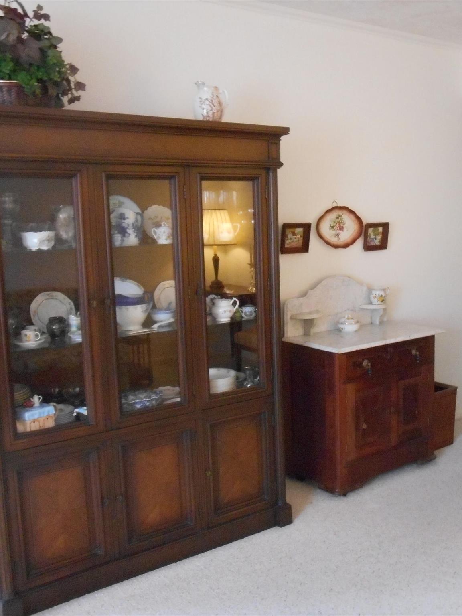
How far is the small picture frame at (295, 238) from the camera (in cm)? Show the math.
Edges: (295, 222), (295, 253)
True size ≈ 16.3 cm
Size in pixels = 253 − 222 = 31 px
Focal length ≈ 690 px
Distance from the camera = focal length × true size ÷ size in pixels = 690 × 16.3 ÷ 31 = 362.8 cm
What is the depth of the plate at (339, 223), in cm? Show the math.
Edges: (355, 211), (324, 242)
True size ≈ 24.2 cm
Size in pixels = √((355 − 324)² + (242 − 211)²) = 44 px
Distance from the camera = focal length × true size ÷ size in pixels = 690 × 24.2 ÷ 44 = 379.5 cm
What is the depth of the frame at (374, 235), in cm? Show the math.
Edges: (375, 222), (375, 250)
True size ≈ 16.5 cm
Size in pixels = 250 − 222 = 28 px
Distance from the camera = focal length × true size ÷ size in pixels = 690 × 16.5 ÷ 28 = 406.6 cm
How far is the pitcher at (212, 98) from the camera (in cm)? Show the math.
Edges: (203, 82), (203, 120)
True size ≈ 16.6 cm
Size in pixels = 120 − 82 = 38 px
Distance from the camera = focal length × true size ÷ size in pixels = 690 × 16.6 ÷ 38 = 301.4 cm
